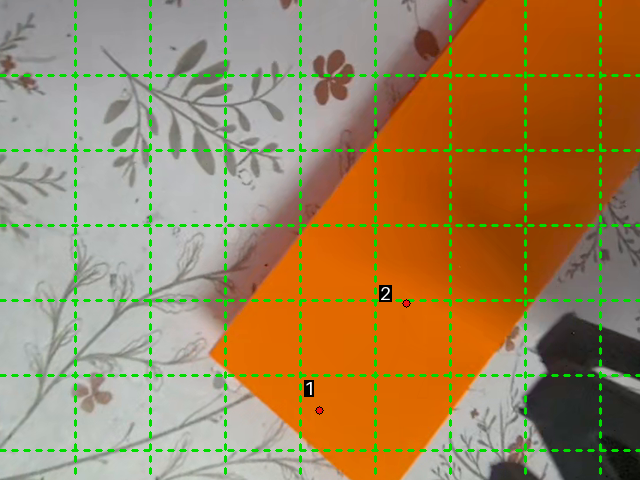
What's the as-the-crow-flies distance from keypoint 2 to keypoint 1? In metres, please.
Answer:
0.047
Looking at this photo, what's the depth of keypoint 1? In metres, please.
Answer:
0.214
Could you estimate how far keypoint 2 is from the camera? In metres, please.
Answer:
0.226
